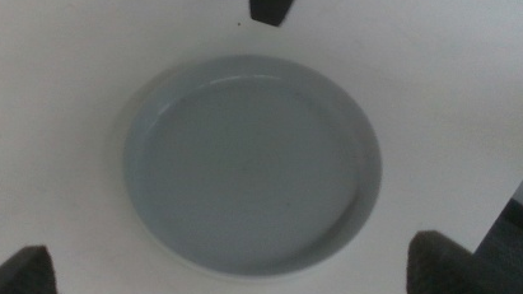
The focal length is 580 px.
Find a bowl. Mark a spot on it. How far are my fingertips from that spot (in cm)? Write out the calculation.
Where the fingertips would meet: pixel (236, 284), depth: about 11.9 cm
Bowl: pixel (252, 164), depth: about 43.9 cm
Forward = object depth - fingertip depth = 43.9 - 11.9 = 32.0 cm
Right of the fingertips: about 2.3 cm
Down from the fingertips: about -0.8 cm
Distance = sqrt(forward^2 + right^2 + down^2) = sqrt(32.0^2 + 2.3^2 + (-0.8)^2) = 32.1 cm
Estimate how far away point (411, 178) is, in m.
0.44
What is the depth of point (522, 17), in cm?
54.3
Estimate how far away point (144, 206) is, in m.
0.41
